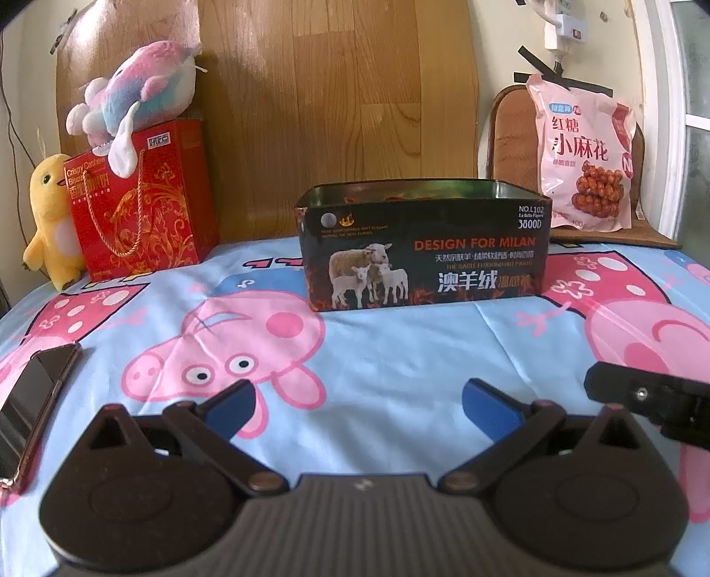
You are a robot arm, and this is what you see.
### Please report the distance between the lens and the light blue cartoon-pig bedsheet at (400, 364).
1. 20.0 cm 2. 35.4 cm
1

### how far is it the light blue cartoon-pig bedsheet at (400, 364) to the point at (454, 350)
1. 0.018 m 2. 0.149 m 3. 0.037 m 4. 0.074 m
3

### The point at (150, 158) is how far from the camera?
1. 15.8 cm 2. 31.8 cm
2

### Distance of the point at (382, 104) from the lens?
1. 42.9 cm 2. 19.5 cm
1

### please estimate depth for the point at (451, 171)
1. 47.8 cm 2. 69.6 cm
1

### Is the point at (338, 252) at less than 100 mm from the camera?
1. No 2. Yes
1

